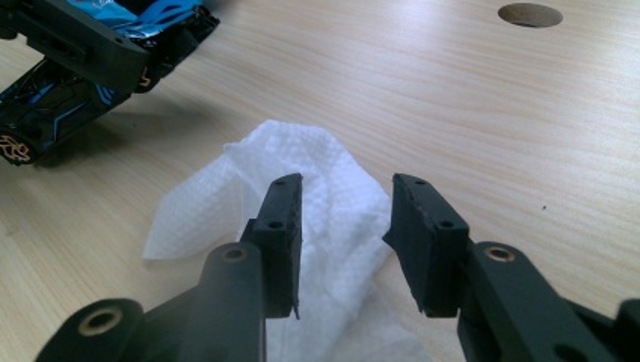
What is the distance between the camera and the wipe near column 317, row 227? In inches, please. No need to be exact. Around 4 in
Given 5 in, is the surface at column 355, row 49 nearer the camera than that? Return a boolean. False
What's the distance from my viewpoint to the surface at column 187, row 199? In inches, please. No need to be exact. Around 6 in
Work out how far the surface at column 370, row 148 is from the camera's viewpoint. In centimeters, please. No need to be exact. Around 18 cm
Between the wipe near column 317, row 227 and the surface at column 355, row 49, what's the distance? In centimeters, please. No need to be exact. Around 19 cm
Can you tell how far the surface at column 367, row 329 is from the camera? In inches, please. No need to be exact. Around 5 in
